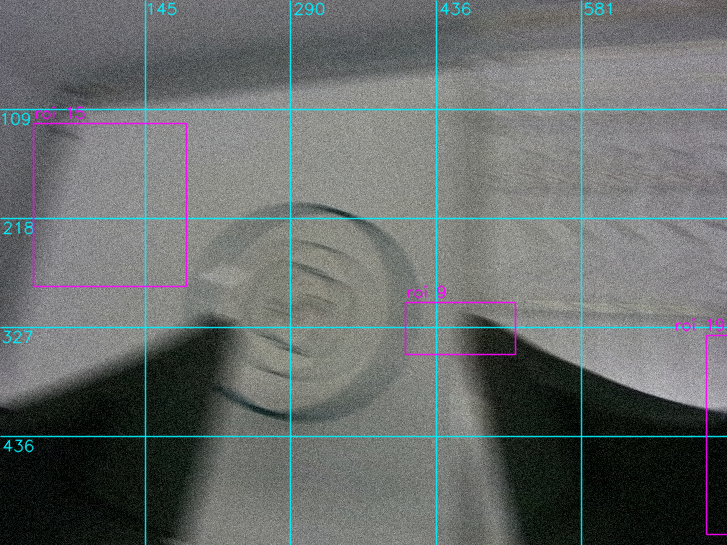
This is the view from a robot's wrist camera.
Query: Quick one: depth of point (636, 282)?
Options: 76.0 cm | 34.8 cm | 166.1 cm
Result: 34.8 cm
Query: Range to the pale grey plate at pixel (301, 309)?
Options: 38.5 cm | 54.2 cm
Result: 38.5 cm
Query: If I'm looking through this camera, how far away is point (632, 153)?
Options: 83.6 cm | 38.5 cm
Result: 38.5 cm
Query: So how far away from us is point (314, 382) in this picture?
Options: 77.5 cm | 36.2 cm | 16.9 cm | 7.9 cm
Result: 36.2 cm
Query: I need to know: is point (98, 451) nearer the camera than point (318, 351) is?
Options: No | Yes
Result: Yes
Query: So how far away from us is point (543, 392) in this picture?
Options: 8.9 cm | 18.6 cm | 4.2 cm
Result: 8.9 cm
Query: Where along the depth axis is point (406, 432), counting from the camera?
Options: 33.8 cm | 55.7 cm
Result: 33.8 cm
